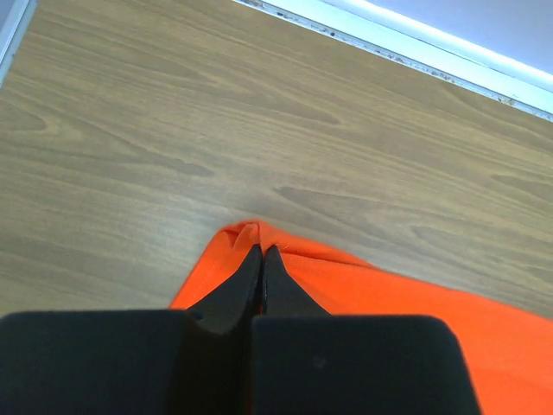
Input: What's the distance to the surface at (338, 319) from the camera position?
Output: approximately 3.3 centimetres
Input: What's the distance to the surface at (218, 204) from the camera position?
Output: approximately 27.3 centimetres
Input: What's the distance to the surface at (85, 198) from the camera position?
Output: approximately 26.1 centimetres
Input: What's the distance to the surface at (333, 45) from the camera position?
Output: approximately 29.7 centimetres
